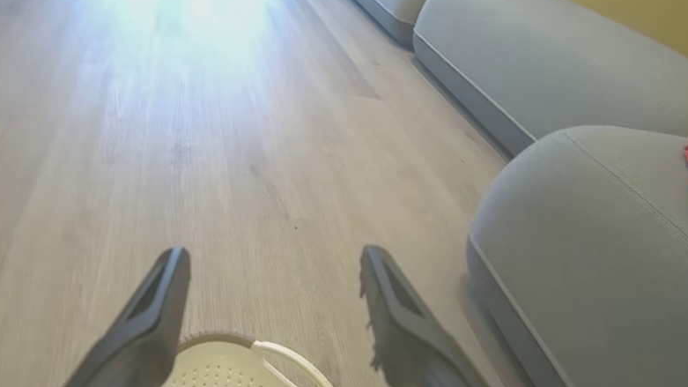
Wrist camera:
The surface at column 480, row 108 is at a depth of 143 centimeters.
The surface at column 201, row 317 is at a depth of 61 centimeters.
The surface at column 495, row 30 is at a depth of 140 centimeters.
The surface at column 637, row 12 is at a depth of 164 centimeters.
The surface at column 325, row 11 is at a depth of 212 centimeters.
The surface at column 599, row 217 is at a depth of 58 centimeters.
